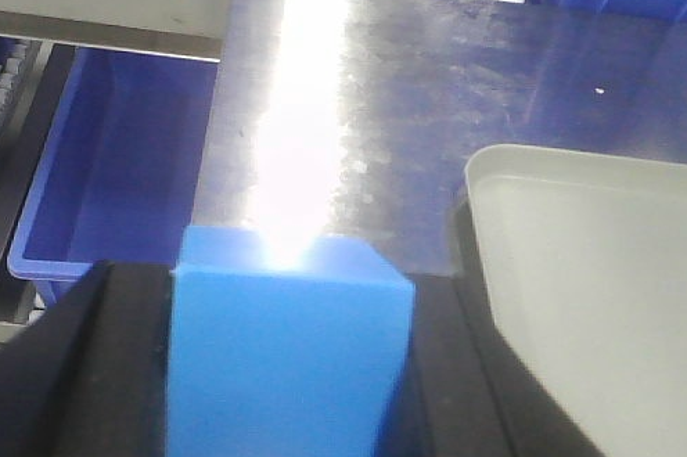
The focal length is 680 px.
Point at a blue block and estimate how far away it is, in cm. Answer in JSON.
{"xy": [290, 369], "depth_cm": 9.6}
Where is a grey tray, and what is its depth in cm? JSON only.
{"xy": [615, 287], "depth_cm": 34.7}
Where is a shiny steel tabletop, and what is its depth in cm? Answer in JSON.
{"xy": [391, 93], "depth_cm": 43.2}
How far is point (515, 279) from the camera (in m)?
0.340
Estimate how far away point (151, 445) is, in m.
0.083
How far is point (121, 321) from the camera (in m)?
0.102
